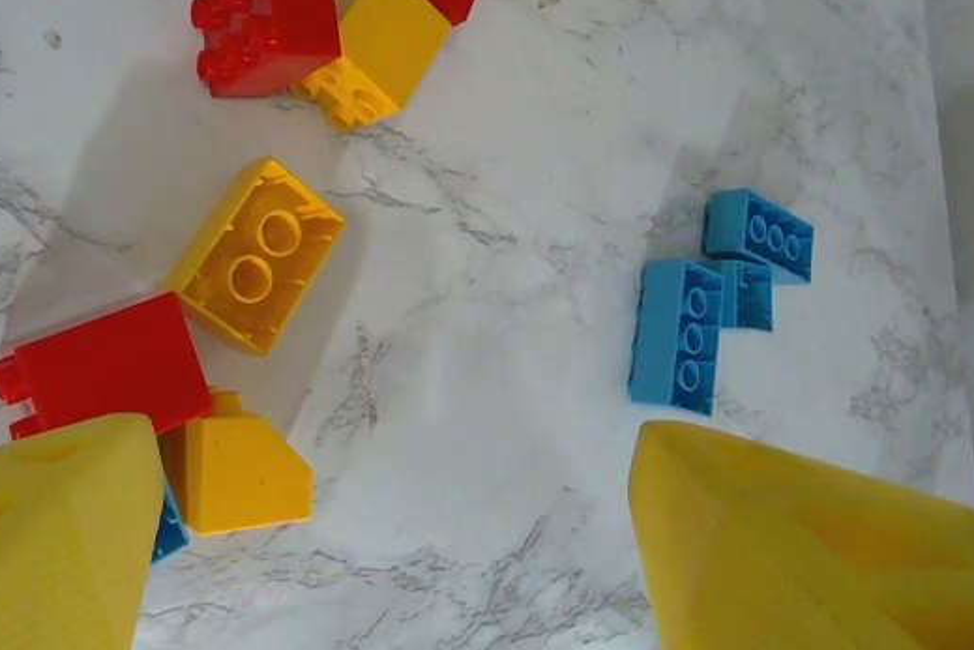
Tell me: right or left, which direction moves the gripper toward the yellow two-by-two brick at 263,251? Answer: left
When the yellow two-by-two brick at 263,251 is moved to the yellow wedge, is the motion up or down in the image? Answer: down
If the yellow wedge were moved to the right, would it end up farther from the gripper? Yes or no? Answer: No.
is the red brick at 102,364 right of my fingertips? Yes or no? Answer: No.
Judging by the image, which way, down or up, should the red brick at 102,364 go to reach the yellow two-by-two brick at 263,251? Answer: up
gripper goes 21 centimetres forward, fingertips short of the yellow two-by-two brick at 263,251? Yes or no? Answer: No.
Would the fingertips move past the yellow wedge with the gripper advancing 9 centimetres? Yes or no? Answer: Yes.
